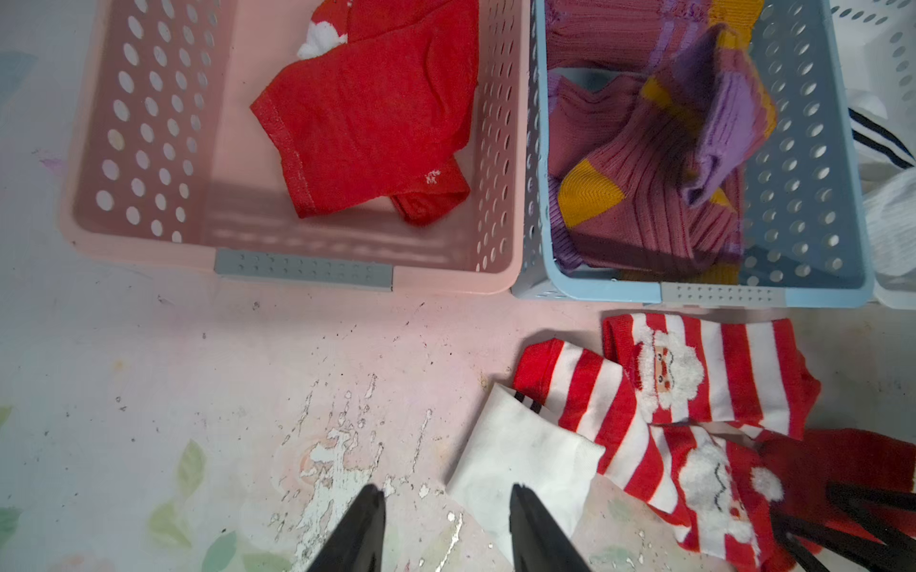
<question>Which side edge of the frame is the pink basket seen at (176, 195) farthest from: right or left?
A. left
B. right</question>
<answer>B.</answer>
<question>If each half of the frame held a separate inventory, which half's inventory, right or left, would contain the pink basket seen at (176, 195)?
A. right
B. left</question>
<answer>B.</answer>
